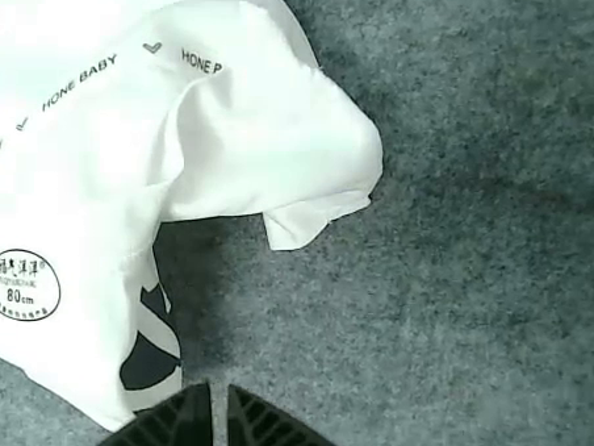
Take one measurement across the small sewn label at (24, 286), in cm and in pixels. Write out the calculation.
Real size: about 2.1 cm
Edge pixels: (24, 250), (24, 320)
Apparent size = 320 - 250 = 70 px
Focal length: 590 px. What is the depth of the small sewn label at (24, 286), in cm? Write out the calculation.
Distance from the camera = focal length * real size / apparent size = 590 * 2.1 / 70 = 17.7 cm
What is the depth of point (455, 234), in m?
0.224
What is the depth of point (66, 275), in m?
0.170
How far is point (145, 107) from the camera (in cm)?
17.1
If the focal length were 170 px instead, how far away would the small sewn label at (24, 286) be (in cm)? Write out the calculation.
Distance from the camera = focal length * real size / apparent size = 170 * 2.1 / 70 = 5.1 cm
